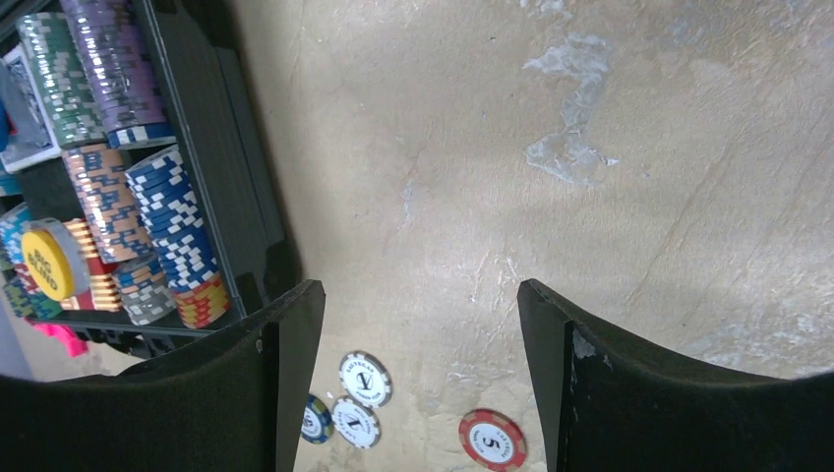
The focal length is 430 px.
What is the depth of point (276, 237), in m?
0.26
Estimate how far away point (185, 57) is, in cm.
21.2
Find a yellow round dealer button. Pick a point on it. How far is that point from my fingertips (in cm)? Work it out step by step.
Where the fingertips would meet: at (420, 286), depth ≈ 15.0 cm
Yellow round dealer button: at (47, 265), depth ≈ 27.9 cm
Ahead = object depth - fingertip depth = 27.9 - 15.0 = 12.9 cm
Right of the fingertips ≈ -24.8 cm
Down from the fingertips ≈ -0.1 cm
Total distance = sqrt(ahead^2 + right^2 + down^2) = sqrt(12.9^2 + (-24.8)^2 + (-0.1)^2) = 28.0 cm
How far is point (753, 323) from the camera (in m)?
0.17
